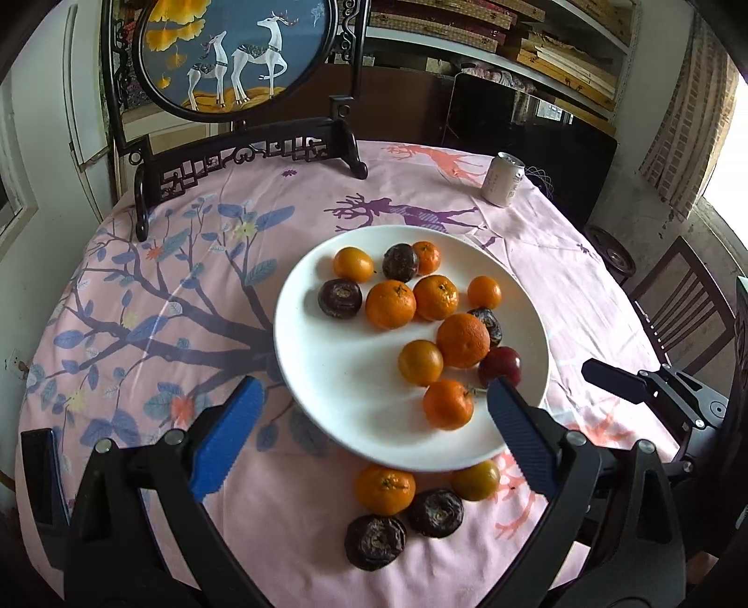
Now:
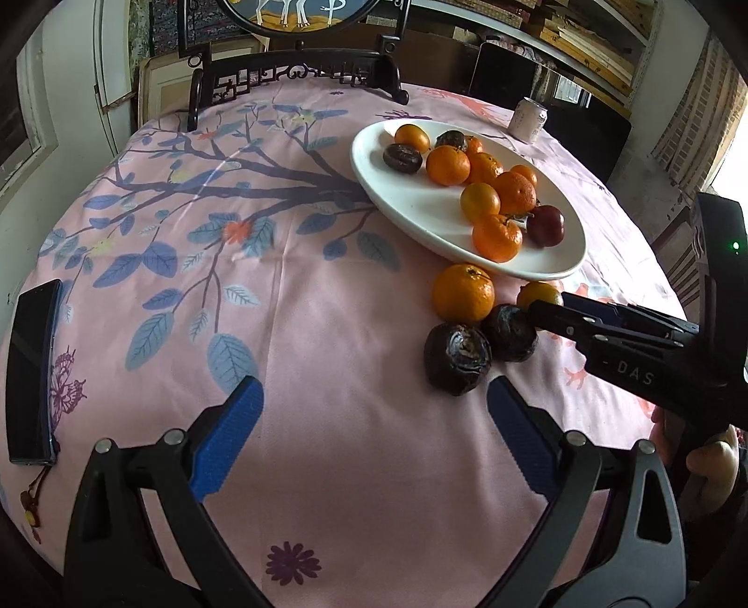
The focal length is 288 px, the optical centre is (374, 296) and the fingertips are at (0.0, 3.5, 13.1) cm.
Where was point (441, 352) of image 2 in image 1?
[355, 547]
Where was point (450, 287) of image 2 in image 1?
[367, 494]
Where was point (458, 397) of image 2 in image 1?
[374, 571]
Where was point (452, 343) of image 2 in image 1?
[366, 538]
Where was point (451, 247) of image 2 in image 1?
[368, 455]
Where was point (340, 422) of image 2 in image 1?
[282, 580]
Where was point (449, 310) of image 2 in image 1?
[369, 505]
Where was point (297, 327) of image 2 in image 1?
[242, 515]
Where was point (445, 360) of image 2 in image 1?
[359, 552]
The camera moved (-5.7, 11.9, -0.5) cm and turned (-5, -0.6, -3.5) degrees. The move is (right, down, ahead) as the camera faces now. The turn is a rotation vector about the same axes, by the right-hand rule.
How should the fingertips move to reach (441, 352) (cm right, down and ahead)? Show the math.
Match in image 1: (355, 547)
Lens distortion: too large to triangulate
Estimated depth ≈ 15.2 cm
Right of the camera ≈ 3.7 cm
Down from the camera ≈ 3.0 cm
Offset = (right, down, depth) − fingertips = (3.7, 3.0, 15.2) − (0.0, 3.5, 13.1) = (3.7, -0.5, 2.1) cm
Between the fingers? no
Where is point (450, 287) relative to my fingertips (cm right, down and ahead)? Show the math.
Match in image 1: (367, 494)
Lens distortion: too large to triangulate
Estimated depth ≈ 16.7 cm
Right of the camera ≈ 4.6 cm
Down from the camera ≈ -0.5 cm
Offset = (right, down, depth) − fingertips = (4.6, -0.5, 16.7) − (0.0, 3.5, 13.1) = (4.6, -4.0, 3.6) cm
Between the fingers? no
